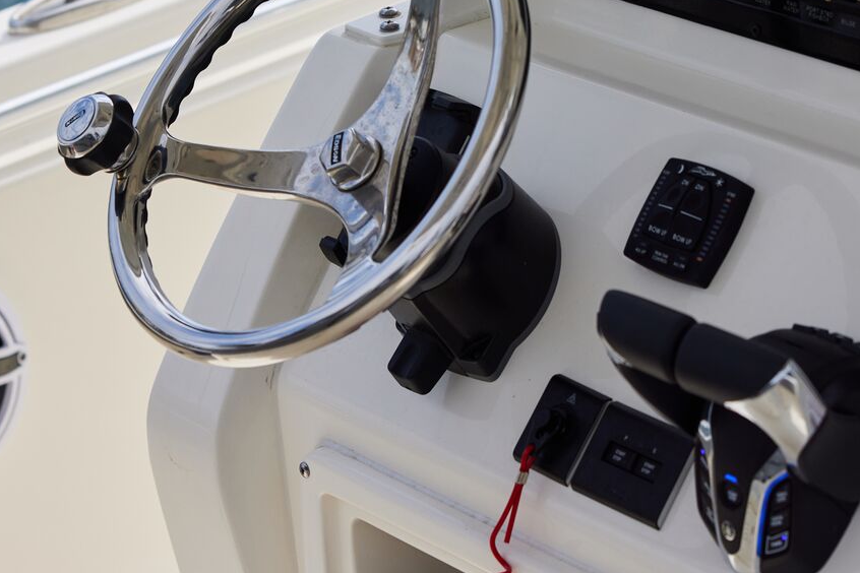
measured distance the steering wheel at x=328, y=166 to the throttle control lever at x=765, y=426 (centimetres): 30
camera range to the throttle control lever at x=765, y=426 (centimetres): 147
Euclidean distance pixel x=307, y=254 to pixel x=519, y=287 (centimetres): 20
the steering wheel at x=328, y=166 range from camera (centimetres): 158
lens-to-pixel x=676, y=69 distance (centimetres): 178
